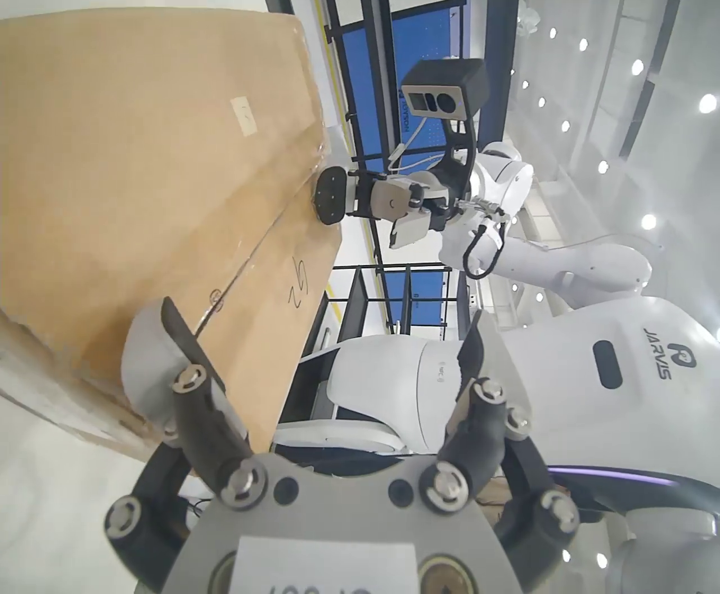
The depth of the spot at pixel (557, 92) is 4.05 metres.
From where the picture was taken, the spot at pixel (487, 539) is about 0.05 metres away.
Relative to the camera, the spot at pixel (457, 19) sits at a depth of 1.95 metres.
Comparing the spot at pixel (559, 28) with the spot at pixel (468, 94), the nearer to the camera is the spot at pixel (468, 94).
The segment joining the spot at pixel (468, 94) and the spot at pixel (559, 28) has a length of 5.98 metres.
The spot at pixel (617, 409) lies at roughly 0.30 metres from the camera.
